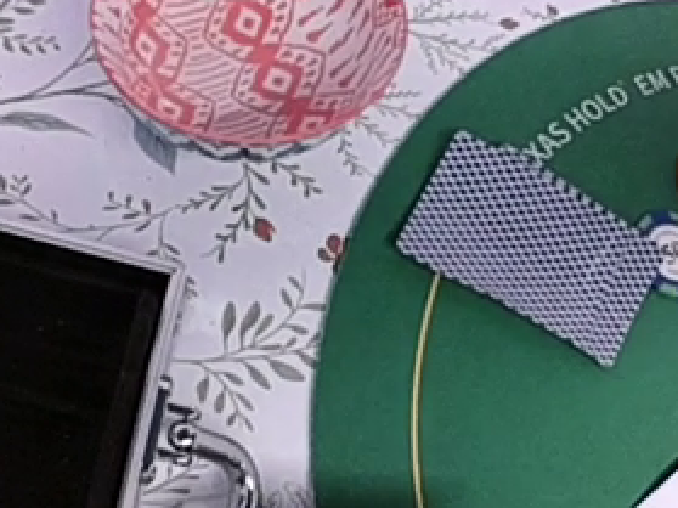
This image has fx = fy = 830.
* **the case at [10, 387] depth estimate:** 26.4 centimeters
* **farther item, the point at [268, 382] vs the point at [567, 139]:** the point at [567, 139]
* **the point at [219, 115] distance to camera:** 32.5 centimeters
* **line length the point at [397, 261] to the case at [10, 387]:** 15.1 centimeters
* **the point at [397, 261] distance from viewpoint:** 31.9 centimeters
* **measured depth of the point at [217, 207]:** 32.0 centimeters
